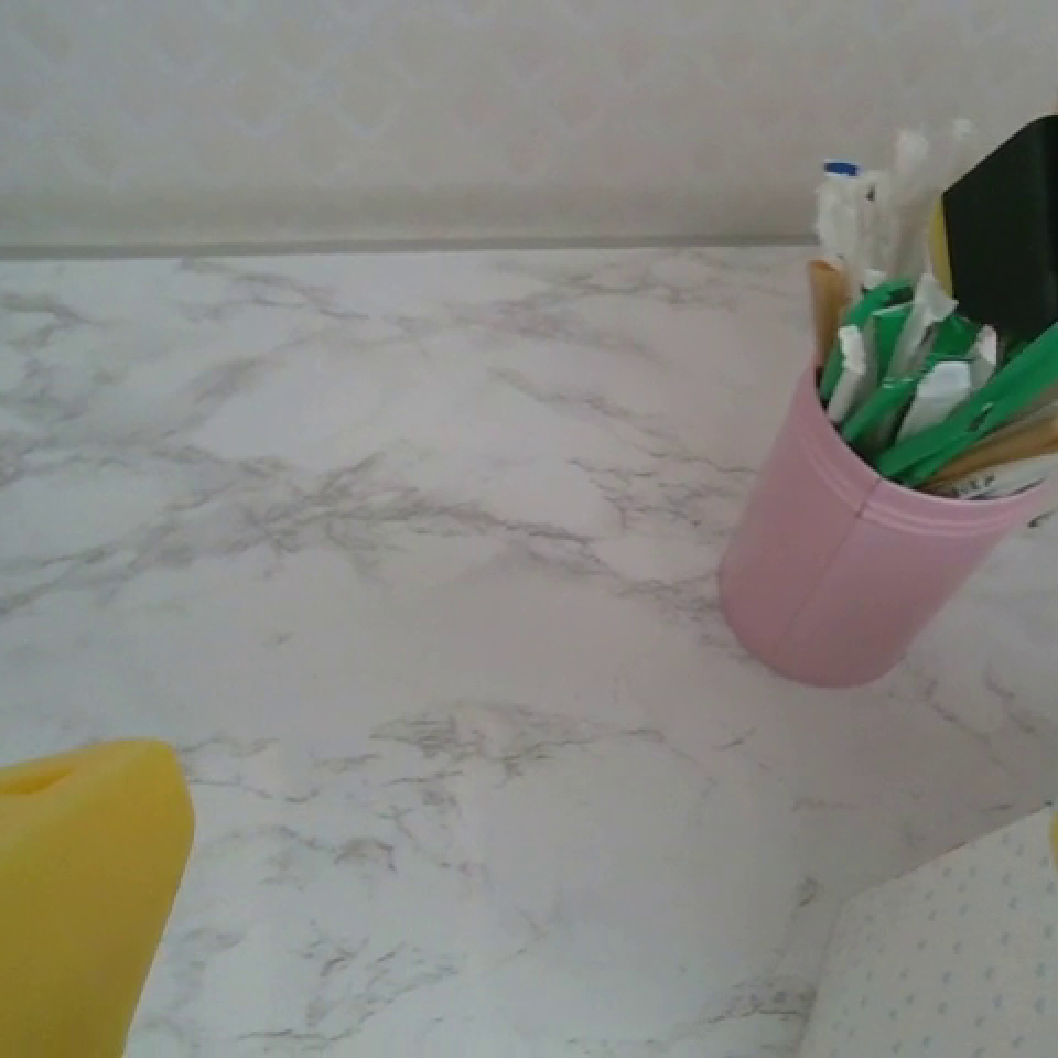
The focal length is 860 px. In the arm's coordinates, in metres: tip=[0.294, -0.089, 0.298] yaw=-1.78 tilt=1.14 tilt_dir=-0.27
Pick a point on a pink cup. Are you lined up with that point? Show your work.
Pink cup: at (862, 560)
Going straight down, the gripper lands at: (521, 1038)
Offset right in the picture ≈ 0.117 m
Offset up in the picture ≈ 0.158 m
Picture right, in the arm's axes = (cos(yaw), sin(yaw)) = (cos(-1.78), sin(-1.78)) = (-0.208, -0.978)
Picture up, in the arm's axes = (-sin(yaw), cos(yaw)) = (0.978, -0.208)
Move = offset right × picture right + offset up × picture up = 0.117 × (-0.208, -0.978) + 0.158 × (0.978, -0.208) = (0.130, -0.147) m
Target = tip + move = (0.294, -0.089) + (0.130, -0.147) = (0.424, -0.236) m
Length of the move = √(0.130² + (-0.147)²) = 0.196 m
Lined up (within 0.02 m)? 0.196 ≥ 0.02, so no
